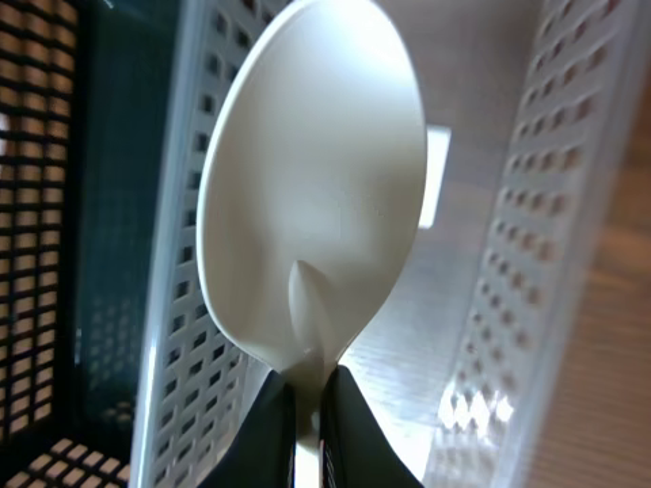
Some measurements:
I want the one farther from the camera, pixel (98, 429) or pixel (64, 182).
Pixel (98, 429)
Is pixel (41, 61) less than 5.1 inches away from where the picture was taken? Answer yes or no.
No
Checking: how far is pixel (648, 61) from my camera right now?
~7.2 inches
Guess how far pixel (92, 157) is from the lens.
~9.5 inches
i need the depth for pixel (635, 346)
~7.8 inches
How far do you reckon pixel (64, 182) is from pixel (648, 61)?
~11.1 inches
